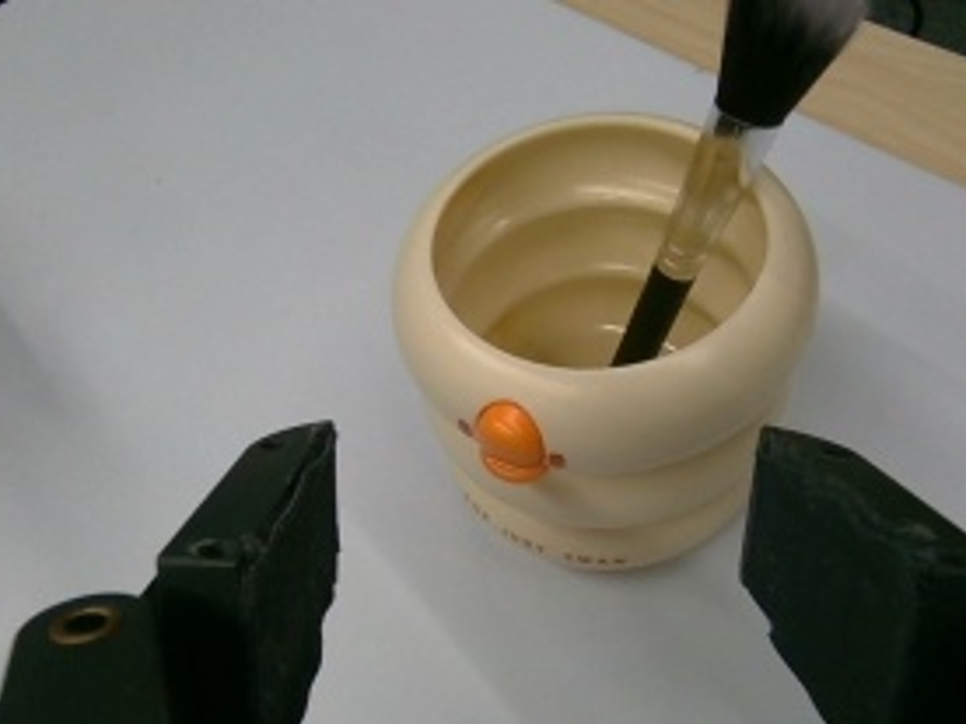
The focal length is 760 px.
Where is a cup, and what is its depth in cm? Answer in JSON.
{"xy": [600, 452], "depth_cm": 16.4}
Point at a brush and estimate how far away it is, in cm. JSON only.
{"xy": [785, 40], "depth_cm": 14.3}
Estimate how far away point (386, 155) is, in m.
0.35
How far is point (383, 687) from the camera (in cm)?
23.4
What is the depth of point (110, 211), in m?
0.37
